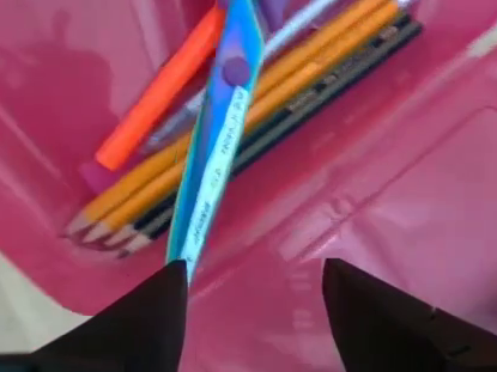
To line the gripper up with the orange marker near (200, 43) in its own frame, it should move 0.02 meters to the left and 0.06 meters up.
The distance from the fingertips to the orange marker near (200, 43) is 0.09 meters.
